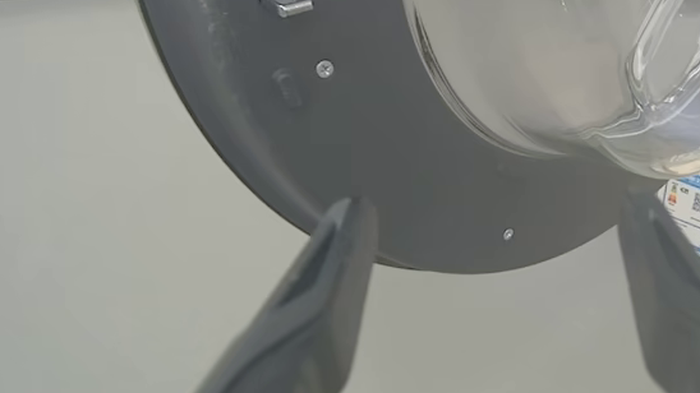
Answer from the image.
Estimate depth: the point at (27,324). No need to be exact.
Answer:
761 millimeters
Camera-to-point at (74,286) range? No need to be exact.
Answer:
794 millimeters
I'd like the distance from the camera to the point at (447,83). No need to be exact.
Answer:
277 millimeters
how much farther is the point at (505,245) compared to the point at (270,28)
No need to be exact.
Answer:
135 millimeters
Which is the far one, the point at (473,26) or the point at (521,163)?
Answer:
The point at (521,163)
